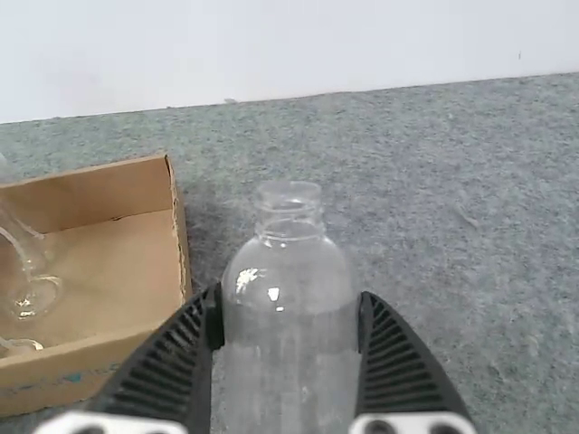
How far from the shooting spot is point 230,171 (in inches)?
14.97

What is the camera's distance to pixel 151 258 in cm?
30.9

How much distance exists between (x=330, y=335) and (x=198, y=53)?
0.379 metres

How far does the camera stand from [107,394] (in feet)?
0.265

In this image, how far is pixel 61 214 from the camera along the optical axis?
1.053ft

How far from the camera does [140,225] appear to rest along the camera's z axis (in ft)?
1.092

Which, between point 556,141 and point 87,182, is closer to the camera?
point 87,182

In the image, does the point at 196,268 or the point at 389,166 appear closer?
the point at 196,268

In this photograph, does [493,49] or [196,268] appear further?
[493,49]

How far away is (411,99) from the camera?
17.98 inches

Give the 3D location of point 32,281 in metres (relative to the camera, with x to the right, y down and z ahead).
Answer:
(-0.194, 0.047, 0.298)

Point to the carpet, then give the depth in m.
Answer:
(369, 136), 0.411 m

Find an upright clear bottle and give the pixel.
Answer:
[287,279]

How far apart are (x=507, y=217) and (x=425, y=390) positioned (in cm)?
28.4

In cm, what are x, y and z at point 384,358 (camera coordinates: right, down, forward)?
(2.1, 3.4, 9.8)

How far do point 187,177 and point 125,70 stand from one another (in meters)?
0.147

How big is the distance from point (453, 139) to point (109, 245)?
325 millimetres

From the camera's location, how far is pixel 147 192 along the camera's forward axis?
32.5 cm

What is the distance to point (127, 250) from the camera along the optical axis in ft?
1.037
